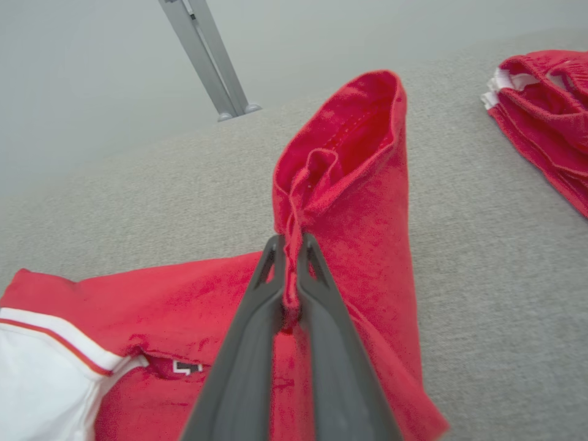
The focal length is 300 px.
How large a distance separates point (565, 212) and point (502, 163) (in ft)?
0.173

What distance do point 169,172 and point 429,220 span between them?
271mm

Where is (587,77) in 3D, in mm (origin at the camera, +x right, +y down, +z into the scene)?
(204, -100, 209)

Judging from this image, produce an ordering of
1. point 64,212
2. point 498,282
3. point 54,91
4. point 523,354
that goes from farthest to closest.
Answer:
point 54,91 > point 64,212 > point 498,282 > point 523,354

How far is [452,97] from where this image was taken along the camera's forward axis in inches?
11.37

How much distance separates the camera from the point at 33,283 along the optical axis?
0.784 ft

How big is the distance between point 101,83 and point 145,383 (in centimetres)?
67.1

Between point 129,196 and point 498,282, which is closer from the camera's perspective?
point 498,282

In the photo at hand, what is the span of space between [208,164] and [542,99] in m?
0.292

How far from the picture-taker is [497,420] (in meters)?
0.140

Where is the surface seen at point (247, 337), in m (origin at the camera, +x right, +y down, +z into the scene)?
(-0.011, 0.026, 0.067)

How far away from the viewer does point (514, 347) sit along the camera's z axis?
15.5 centimetres

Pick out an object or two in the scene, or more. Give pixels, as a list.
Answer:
- garment (353, 183)

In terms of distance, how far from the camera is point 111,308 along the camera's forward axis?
0.690 ft

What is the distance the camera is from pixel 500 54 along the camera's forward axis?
323 millimetres

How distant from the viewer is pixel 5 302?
0.758ft

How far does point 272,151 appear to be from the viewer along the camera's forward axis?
0.998 ft
